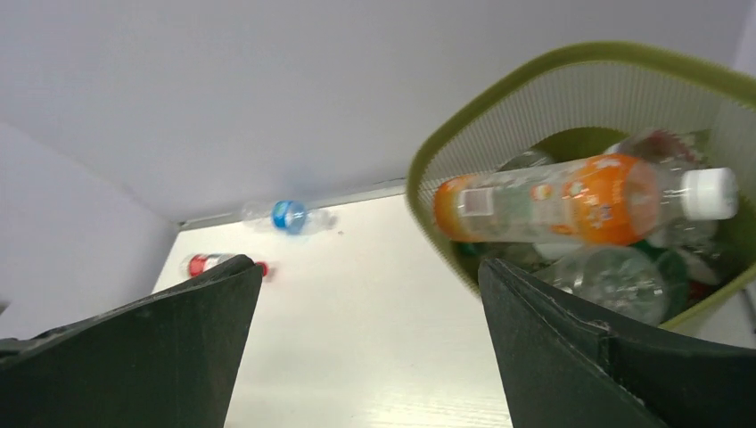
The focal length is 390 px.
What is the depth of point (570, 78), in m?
0.386
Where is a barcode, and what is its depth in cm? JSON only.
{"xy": [479, 196], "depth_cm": 32.8}
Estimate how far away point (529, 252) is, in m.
0.366
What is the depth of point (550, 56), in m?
0.373
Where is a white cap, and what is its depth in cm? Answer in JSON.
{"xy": [710, 185], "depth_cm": 22.1}
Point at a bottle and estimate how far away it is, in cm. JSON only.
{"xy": [596, 200], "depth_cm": 24.7}
